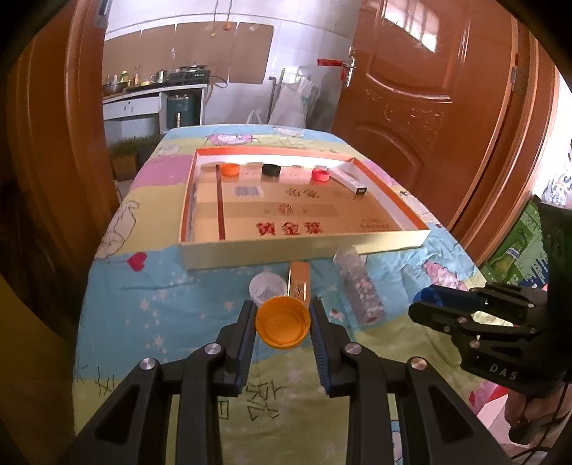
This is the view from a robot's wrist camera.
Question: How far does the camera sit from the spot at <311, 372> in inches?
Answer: 5.5 in

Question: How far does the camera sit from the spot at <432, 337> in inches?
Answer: 6.7 in

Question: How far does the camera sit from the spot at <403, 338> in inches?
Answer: 6.6 in

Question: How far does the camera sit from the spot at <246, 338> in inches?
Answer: 3.4 in

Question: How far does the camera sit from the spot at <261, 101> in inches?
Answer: 67.5 in

